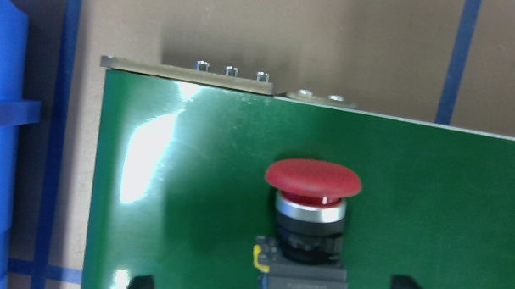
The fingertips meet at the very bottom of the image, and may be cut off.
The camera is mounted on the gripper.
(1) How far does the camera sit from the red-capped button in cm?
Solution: That's 17.2 cm.
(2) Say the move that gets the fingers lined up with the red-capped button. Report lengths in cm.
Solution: 1.7 cm to the right and 4.0 cm up should do it.
